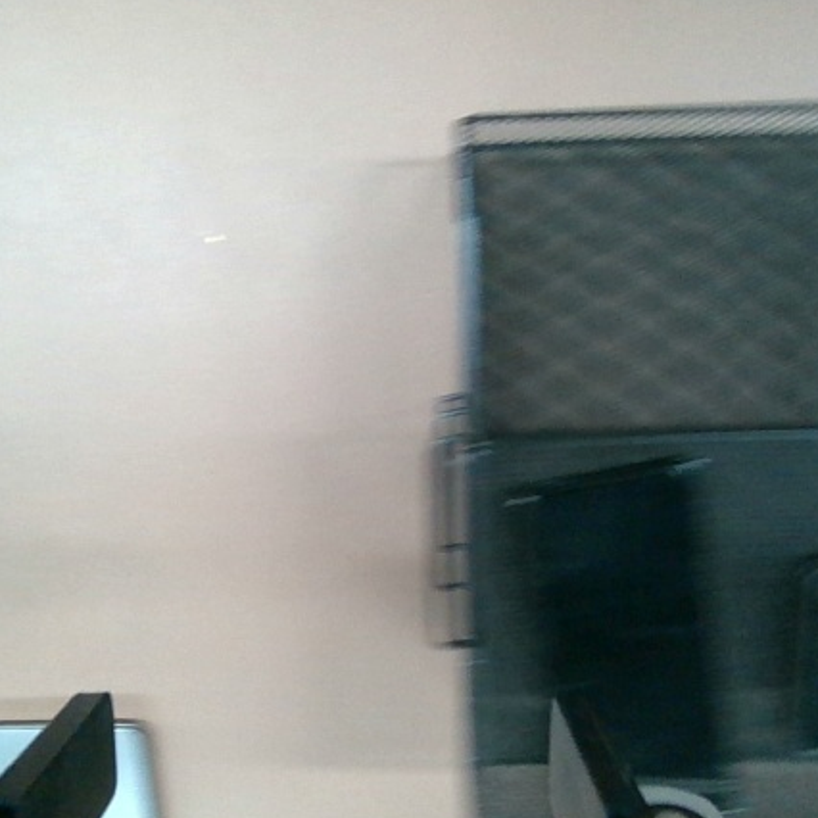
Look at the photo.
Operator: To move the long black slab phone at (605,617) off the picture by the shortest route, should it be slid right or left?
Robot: right
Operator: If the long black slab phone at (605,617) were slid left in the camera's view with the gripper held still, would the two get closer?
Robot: yes
